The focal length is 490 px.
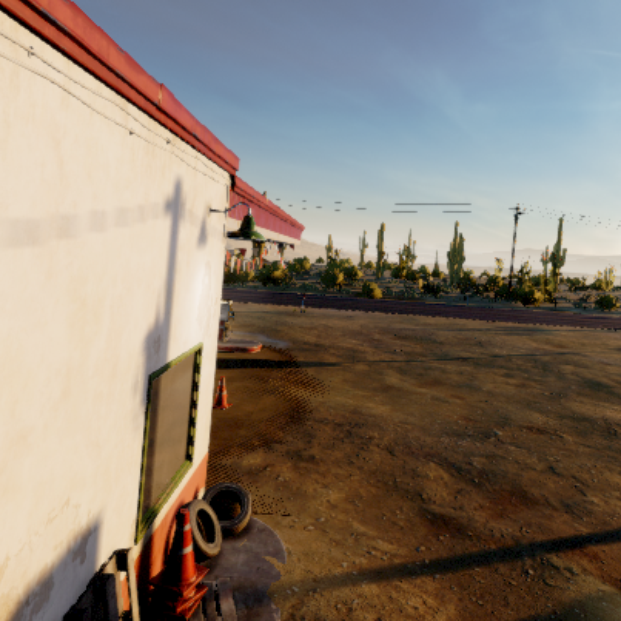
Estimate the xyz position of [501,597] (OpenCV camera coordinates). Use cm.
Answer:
(226, 332, 599)

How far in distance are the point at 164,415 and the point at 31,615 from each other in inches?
91.9

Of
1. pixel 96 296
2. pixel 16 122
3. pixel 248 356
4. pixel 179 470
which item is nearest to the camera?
pixel 16 122

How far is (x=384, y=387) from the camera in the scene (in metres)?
14.6

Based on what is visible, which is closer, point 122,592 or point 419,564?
point 122,592

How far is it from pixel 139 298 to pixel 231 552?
3851 millimetres

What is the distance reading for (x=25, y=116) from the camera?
2.54 m

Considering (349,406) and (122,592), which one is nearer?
(122,592)

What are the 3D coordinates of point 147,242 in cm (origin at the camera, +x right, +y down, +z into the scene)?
(-139, -60, 432)

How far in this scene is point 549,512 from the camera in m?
7.96

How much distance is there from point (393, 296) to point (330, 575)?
3501 cm

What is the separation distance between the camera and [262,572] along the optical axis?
6.20 meters

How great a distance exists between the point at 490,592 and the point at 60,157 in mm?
6369

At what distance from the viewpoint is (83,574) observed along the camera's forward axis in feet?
13.0

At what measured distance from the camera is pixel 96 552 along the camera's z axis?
4.12 metres

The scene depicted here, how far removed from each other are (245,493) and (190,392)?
175 cm

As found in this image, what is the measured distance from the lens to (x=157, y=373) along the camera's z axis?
194 inches

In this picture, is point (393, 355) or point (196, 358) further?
point (393, 355)

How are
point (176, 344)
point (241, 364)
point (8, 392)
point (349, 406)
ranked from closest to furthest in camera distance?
point (8, 392) < point (176, 344) < point (349, 406) < point (241, 364)

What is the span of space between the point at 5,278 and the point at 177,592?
386cm

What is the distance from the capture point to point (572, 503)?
828cm

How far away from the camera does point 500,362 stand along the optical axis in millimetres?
18362

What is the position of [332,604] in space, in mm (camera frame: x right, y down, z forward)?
(263, 3144, 5672)
